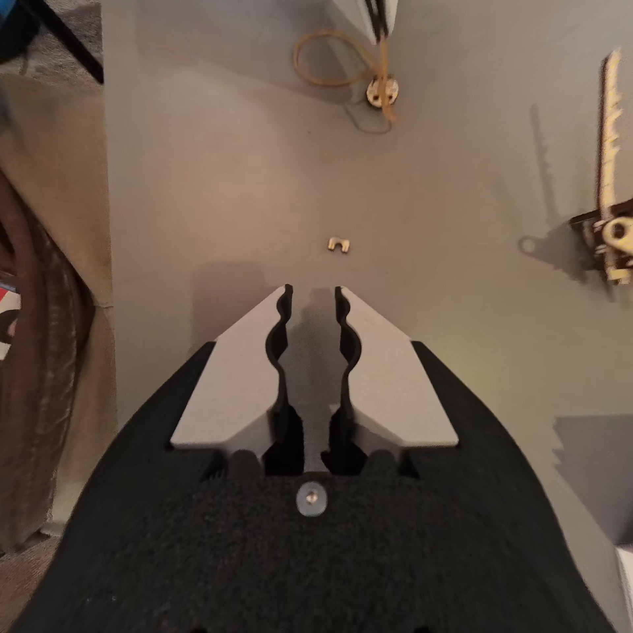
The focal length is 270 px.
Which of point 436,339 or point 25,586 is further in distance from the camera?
point 25,586

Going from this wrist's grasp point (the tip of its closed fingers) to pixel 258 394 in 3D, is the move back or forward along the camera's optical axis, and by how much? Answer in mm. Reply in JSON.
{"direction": "back", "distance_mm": 77}

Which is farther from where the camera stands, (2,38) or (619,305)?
(2,38)

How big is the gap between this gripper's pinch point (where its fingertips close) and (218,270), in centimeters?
7.7

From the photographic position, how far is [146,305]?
18.7cm

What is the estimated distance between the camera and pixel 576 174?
0.17 meters

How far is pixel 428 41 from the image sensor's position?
18.3cm

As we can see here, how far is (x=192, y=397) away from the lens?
74 mm

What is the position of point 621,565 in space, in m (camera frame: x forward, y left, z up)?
(0.149, -0.171, -0.140)

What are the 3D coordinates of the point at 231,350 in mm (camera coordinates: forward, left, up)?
(90, 29, -12)

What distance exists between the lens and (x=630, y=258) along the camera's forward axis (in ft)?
0.45

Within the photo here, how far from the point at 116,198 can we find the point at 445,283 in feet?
0.79

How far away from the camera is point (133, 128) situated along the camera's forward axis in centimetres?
19.9

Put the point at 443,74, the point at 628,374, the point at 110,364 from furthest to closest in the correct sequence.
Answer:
the point at 110,364 → the point at 443,74 → the point at 628,374

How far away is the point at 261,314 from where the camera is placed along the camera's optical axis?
0.359 ft

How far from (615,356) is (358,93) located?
9.23 inches

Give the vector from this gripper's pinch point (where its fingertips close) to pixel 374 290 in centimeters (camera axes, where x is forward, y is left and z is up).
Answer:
(2.2, -3.9, 0.2)

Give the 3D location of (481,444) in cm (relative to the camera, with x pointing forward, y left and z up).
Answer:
(6.2, -3.9, -3.0)

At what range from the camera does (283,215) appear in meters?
0.18

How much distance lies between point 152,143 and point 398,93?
18.0 centimetres

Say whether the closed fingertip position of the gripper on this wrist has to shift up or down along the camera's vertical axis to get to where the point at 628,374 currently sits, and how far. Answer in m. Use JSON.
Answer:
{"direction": "down", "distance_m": 0.049}

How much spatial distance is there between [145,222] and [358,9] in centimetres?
17.6

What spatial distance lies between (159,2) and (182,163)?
134 mm

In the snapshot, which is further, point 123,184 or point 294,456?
point 123,184

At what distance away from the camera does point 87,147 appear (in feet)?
0.83

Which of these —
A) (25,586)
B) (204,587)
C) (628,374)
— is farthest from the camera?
(25,586)
